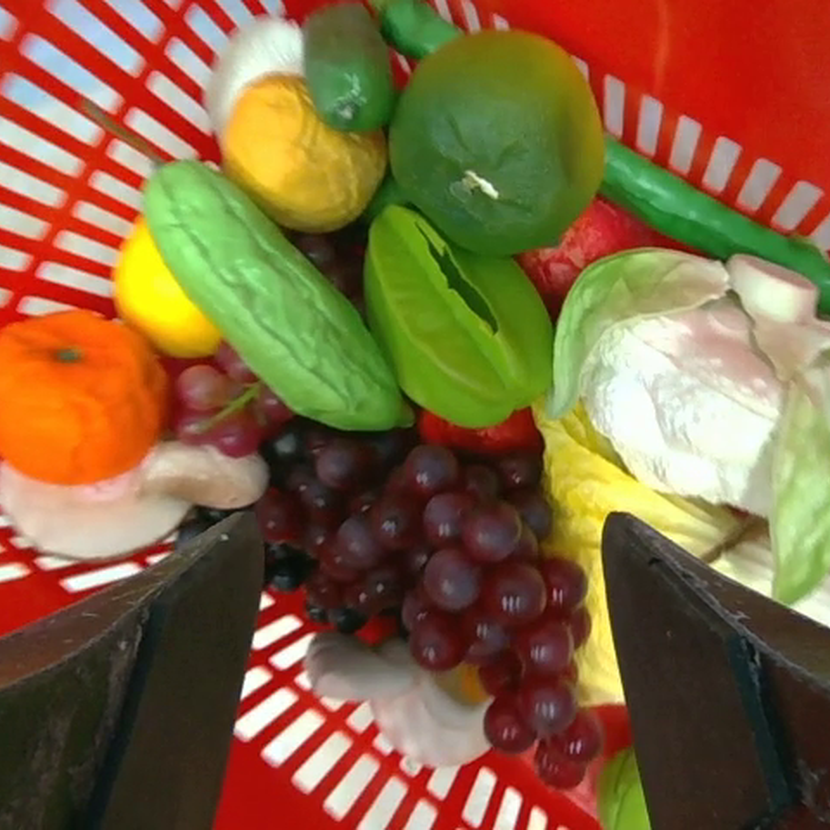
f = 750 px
sideways offset the long green toy cucumber at (291, 324) vs gripper
[1] right by 0.05 meters [2] left by 0.05 meters
Answer: [2] left by 0.05 meters
How much more forward travel do the fingers need to be level with the long green toy cucumber at (291, 324)?
[1] 0.12 meters [2] 0.06 meters
Answer: [1] 0.12 meters
